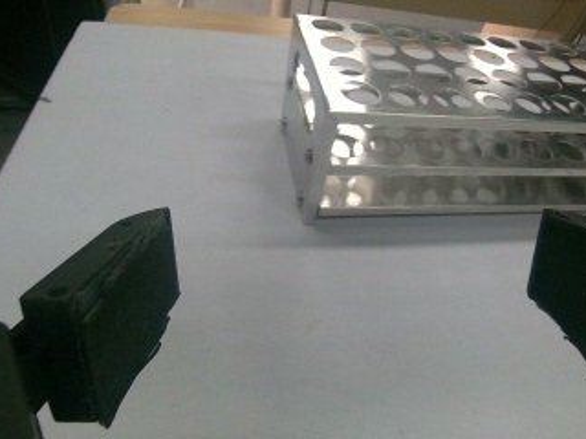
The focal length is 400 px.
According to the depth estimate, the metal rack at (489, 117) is 0.182m from the camera.
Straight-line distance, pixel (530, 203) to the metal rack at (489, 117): 0.089m.
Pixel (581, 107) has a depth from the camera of 0.202m.
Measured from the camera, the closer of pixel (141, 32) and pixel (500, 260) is pixel (500, 260).
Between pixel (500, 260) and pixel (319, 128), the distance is 0.131m.
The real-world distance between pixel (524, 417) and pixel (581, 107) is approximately 0.159m.
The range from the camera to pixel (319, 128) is 0.182m.
